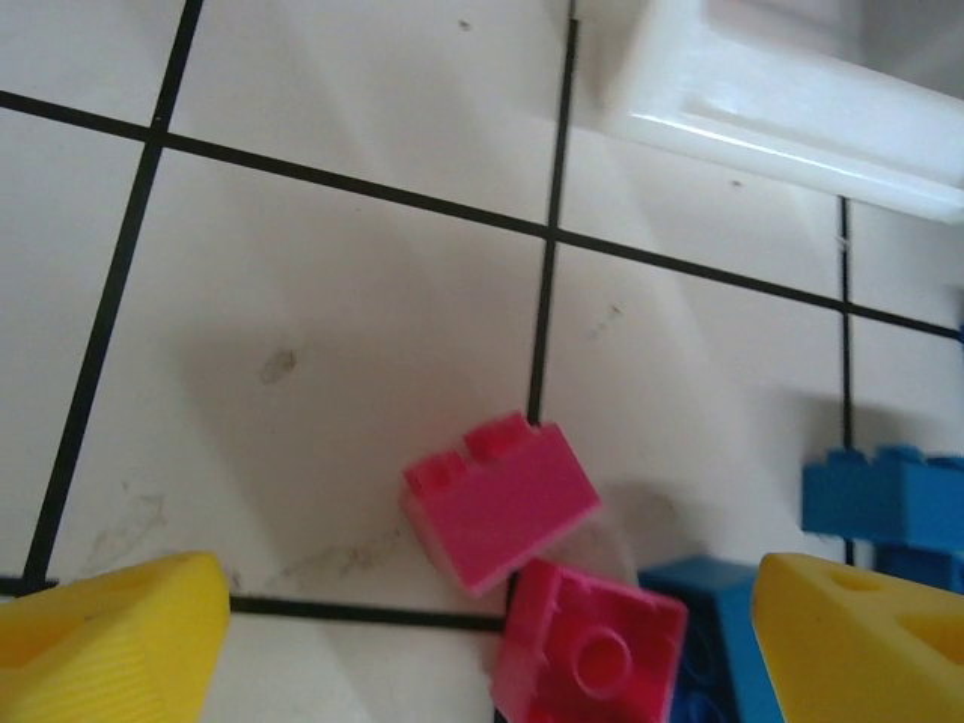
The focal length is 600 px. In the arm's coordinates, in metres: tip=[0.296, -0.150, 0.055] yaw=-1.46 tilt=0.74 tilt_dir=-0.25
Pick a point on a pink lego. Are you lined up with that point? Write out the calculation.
Pink lego: at (490, 508)
Where the gripper would land if it went straight down: (461, 570)
Error right in the picture ≈ 0.005 m
Error up in the picture ≈ 0.011 m
Picture right, in the arm's axes = (cos(yaw), sin(yaw)) = (cos(-1.46), sin(-1.46)) = (0.111, -0.994)
Picture up, in the arm's axes = (-sin(yaw), cos(yaw)) = (0.994, 0.111)
Move = error right × picture right + error up × picture up = 0.005 × (0.111, -0.994) + 0.011 × (0.994, 0.111) = (0.011, -0.004) m
Target = tip + move = (0.296, -0.150) + (0.011, -0.004) = (0.307, -0.154) m
Distance to move = √(0.011² + (-0.004)²) = 0.012 m
Lined up (within 0.02 m)? 0.012 < 0.02, so yes
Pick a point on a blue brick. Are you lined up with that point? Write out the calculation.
Blue brick: at (901, 497)
Where the gripper would land if it went straight down: (461, 570)
Error right in the picture ≈ 0.107 m
Error up in the picture ≈ 0.013 m
Picture right, in the arm's axes = (cos(yaw), sin(yaw)) = (cos(-1.46), sin(-1.46)) = (0.111, -0.994)
Picture up, in the arm's axes = (-sin(yaw), cos(yaw)) = (0.994, 0.111)
Move = error right × picture right + error up × picture up = 0.107 × (0.111, -0.994) + 0.013 × (0.994, 0.111) = (0.025, -0.105) m
Target = tip + move = (0.296, -0.150) + (0.025, -0.105) = (0.321, -0.255) m
Distance to move = √(0.025² + (-0.105)²) = 0.108 m
Lined up (within 0.02 m)? 0.108 ≥ 0.02, so no
